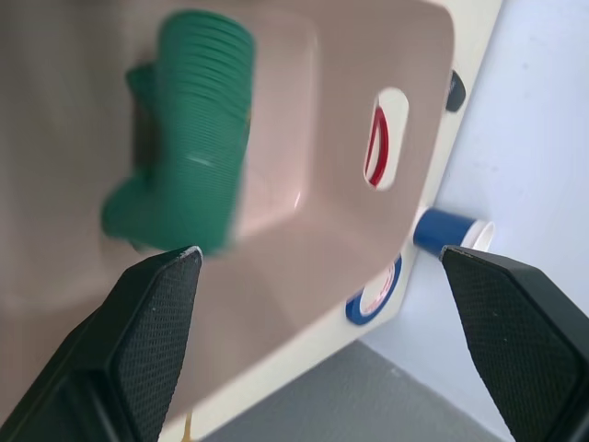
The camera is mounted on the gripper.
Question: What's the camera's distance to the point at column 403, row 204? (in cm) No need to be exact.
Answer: Roughly 26 centimetres.

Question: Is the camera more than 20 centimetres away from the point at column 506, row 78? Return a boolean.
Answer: true

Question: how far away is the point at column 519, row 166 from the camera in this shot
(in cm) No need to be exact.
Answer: Close to 46 centimetres.

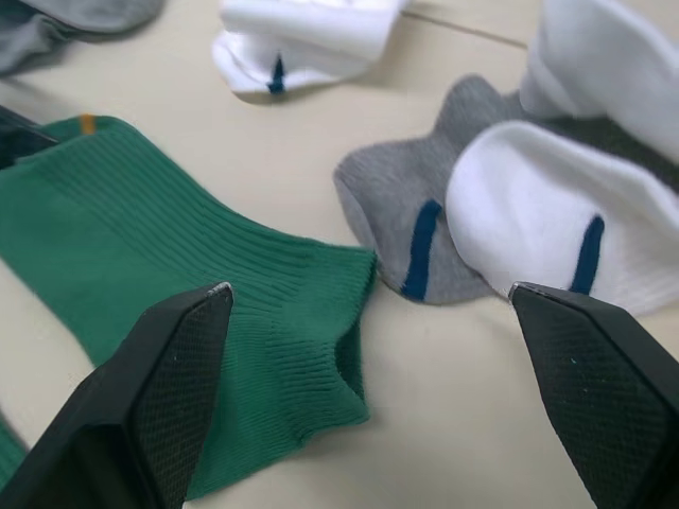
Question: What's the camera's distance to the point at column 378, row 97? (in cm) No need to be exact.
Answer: Roughly 21 centimetres.

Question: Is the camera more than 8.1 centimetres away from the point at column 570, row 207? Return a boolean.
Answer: true

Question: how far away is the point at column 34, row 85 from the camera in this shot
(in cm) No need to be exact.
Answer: Close to 25 centimetres.

